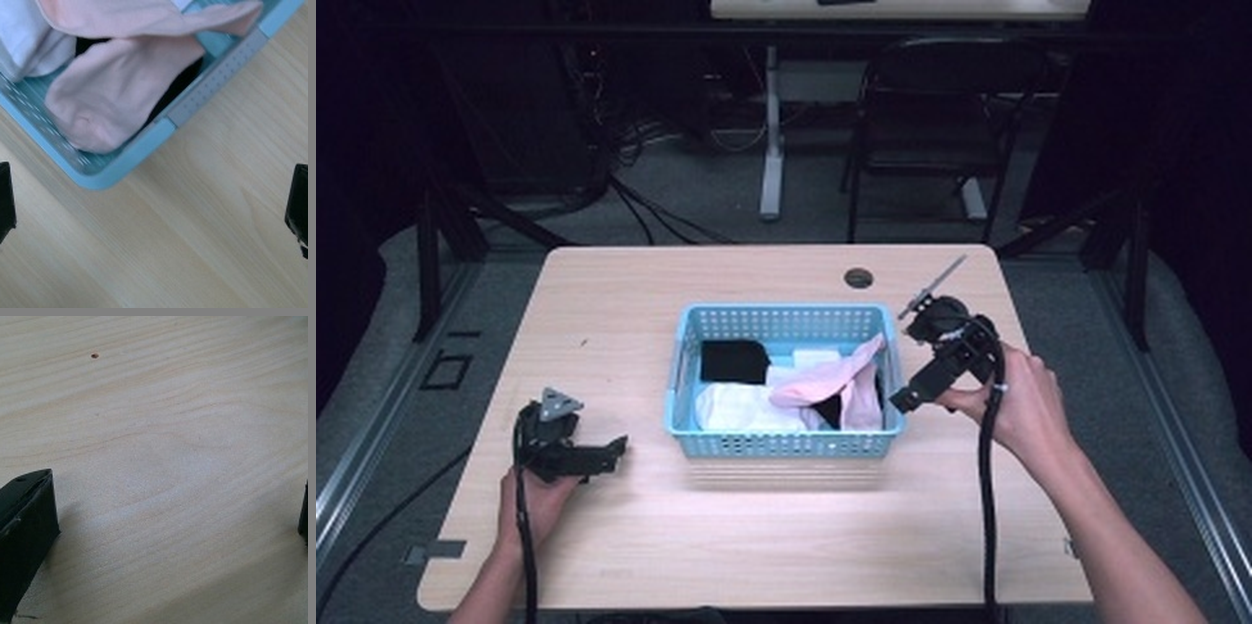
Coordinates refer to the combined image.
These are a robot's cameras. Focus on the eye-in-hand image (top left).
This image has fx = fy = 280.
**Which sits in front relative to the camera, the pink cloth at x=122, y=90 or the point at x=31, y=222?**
Going with the pink cloth at x=122, y=90.

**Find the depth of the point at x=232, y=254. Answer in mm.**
About 255 mm from the camera.

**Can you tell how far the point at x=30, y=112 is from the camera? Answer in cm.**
Approximately 18.4 cm.

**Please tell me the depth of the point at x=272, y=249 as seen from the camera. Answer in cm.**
It's 26.0 cm away.

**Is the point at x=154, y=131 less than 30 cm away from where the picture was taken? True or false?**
True.

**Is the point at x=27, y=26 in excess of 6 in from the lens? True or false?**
True.

